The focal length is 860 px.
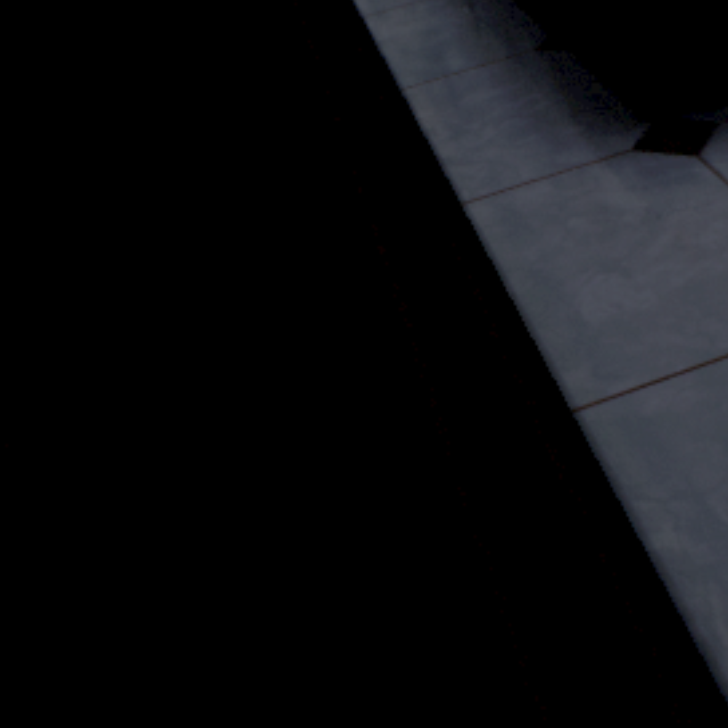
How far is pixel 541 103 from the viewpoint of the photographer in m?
2.25

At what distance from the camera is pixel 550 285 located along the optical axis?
64.9 inches

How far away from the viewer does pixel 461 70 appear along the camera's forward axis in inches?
100

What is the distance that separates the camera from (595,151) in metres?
1.98

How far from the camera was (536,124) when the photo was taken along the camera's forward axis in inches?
85.3

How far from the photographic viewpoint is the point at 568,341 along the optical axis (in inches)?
59.5
